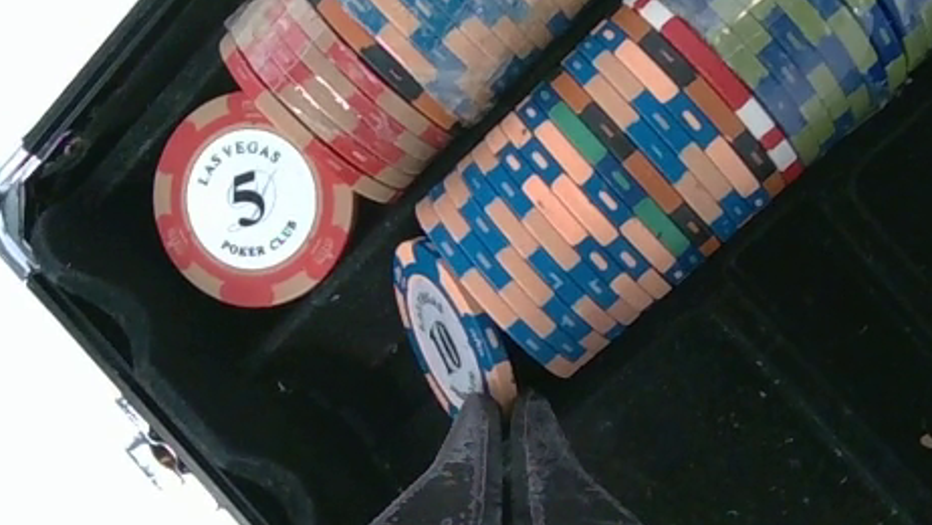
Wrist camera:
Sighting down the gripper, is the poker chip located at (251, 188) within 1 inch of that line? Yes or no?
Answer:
No.
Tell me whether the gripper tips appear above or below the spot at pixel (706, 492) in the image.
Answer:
Above.
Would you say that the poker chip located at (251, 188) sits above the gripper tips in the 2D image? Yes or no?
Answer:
Yes.
